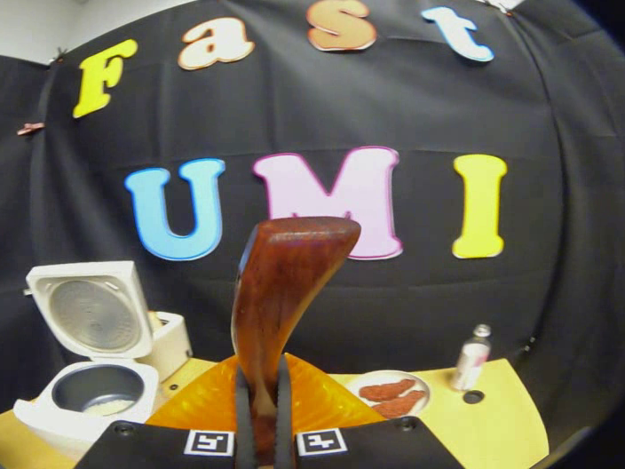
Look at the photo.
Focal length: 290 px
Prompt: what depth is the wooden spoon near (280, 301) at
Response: 87 mm

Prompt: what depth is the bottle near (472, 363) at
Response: 475 mm

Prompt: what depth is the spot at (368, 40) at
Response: 640 mm

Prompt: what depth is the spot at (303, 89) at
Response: 672 mm

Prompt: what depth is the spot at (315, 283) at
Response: 88 mm

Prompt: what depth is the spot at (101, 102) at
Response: 672 mm

